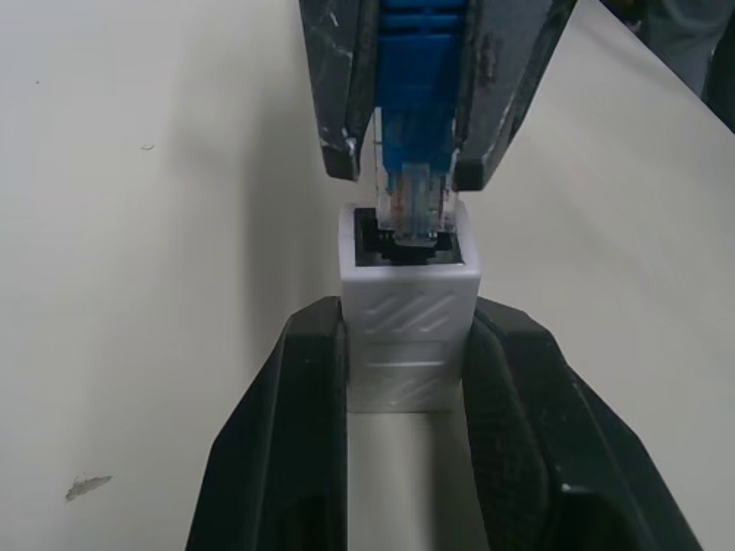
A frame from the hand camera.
[request] Depth check: which is nearer the camera, pixel (256, 216) or pixel (552, 413)?
[reply] pixel (552, 413)
